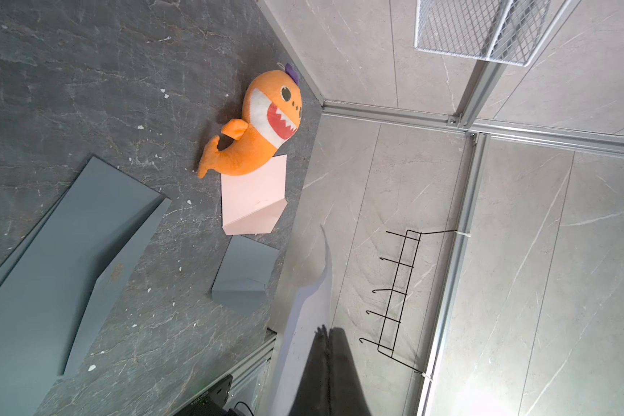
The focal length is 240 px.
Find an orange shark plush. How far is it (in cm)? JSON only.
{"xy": [270, 121], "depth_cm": 41.8}
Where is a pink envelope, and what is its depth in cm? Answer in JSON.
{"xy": [254, 203], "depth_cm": 54.5}
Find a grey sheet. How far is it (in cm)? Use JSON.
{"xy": [244, 274], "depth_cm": 56.9}
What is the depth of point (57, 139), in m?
0.233
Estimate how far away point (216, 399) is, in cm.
55.9
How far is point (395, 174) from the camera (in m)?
0.765
